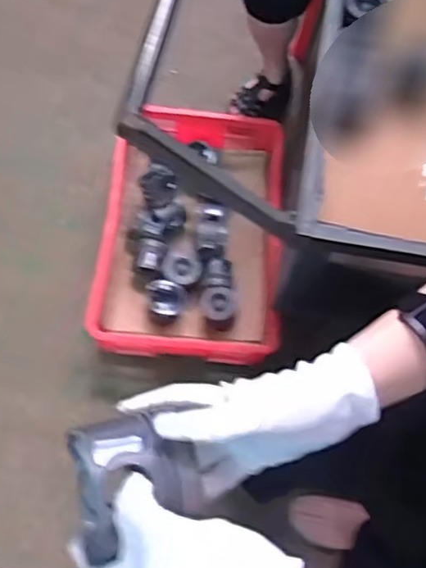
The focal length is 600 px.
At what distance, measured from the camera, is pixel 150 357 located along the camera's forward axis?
147.1 cm

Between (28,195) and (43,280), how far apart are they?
304mm

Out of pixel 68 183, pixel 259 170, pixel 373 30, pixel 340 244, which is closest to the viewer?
pixel 340 244

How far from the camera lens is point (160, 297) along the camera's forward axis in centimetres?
143.3

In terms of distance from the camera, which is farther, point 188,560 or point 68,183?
point 68,183

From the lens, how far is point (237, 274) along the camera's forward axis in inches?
56.01

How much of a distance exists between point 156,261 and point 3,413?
0.488 meters

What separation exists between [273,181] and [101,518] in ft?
4.224

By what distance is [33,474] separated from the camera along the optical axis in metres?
1.385

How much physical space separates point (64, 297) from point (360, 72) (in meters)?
0.870

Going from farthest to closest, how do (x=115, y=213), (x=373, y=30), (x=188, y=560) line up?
1. (x=115, y=213)
2. (x=373, y=30)
3. (x=188, y=560)

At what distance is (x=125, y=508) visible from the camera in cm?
38.9

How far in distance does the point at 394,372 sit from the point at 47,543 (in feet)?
3.662

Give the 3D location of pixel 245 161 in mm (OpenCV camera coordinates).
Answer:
(83, -315, 1531)

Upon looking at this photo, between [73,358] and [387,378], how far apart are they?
44.78 inches

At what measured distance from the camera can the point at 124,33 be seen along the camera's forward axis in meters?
1.867

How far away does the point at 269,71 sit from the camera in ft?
5.092

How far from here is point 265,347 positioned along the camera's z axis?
1322mm

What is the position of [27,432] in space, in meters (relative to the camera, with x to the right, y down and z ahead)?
(-0.422, 0.331, 1.417)

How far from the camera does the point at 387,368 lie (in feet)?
1.422

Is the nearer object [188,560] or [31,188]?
[188,560]

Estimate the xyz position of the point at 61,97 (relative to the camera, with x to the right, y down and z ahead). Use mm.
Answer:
(-429, -526, 1653)

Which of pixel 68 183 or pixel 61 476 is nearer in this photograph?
pixel 61 476
